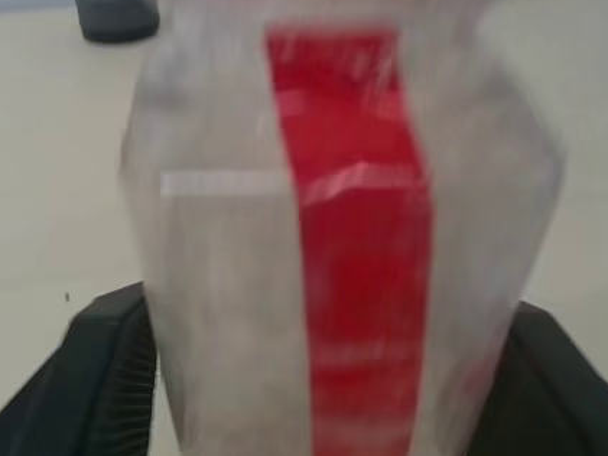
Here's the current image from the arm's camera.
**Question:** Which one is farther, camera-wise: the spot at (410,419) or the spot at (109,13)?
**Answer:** spot at (109,13)

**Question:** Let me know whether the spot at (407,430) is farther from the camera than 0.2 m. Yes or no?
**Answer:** No

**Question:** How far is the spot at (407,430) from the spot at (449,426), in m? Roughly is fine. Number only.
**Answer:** 0.01

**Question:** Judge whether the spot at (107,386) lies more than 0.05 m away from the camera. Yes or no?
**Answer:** Yes

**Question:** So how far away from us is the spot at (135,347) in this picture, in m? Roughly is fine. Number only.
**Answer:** 0.07

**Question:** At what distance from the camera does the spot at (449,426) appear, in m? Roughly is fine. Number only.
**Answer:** 0.07

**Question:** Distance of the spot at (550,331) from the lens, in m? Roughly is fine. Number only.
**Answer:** 0.08

